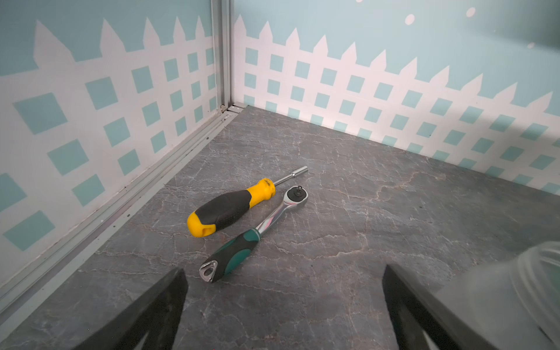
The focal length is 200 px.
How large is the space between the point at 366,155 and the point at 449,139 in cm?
21.6

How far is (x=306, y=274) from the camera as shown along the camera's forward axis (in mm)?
200

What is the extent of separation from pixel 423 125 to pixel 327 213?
1.103ft

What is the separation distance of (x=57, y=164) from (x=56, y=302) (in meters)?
0.132

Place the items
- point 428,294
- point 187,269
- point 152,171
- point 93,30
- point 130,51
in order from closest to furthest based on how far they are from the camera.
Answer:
point 428,294
point 187,269
point 93,30
point 130,51
point 152,171

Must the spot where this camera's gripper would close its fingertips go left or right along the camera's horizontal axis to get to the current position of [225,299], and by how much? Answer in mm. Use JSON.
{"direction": "left", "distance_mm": 51}

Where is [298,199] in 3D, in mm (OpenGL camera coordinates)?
(21, -36, -250)

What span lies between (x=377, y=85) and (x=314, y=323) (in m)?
0.416

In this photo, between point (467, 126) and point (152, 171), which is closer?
point (152, 171)

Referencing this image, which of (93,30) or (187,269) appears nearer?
(187,269)

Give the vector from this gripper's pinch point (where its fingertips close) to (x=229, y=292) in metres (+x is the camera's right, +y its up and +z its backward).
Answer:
(-0.048, -0.054, -0.081)

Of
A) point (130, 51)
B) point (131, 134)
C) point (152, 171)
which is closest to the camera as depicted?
point (130, 51)

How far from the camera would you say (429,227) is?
0.906ft

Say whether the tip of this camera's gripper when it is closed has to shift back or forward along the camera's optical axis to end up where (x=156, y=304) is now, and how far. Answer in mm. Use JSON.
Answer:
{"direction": "back", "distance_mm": 19}

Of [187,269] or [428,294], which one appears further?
[187,269]

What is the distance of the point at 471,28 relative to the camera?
333 millimetres

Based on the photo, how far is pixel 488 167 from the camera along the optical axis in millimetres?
448

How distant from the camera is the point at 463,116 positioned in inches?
15.95

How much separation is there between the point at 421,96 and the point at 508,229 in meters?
0.258

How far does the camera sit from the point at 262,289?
183 mm

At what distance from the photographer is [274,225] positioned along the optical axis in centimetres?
23.5

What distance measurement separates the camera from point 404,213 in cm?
28.9

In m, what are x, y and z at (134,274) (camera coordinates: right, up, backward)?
(-0.132, -0.087, -0.174)

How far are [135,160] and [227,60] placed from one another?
26.8 centimetres

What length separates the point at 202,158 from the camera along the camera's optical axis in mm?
299

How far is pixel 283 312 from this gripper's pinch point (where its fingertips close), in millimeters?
103

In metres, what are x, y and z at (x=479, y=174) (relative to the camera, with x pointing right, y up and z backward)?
(0.411, -0.009, -0.406)
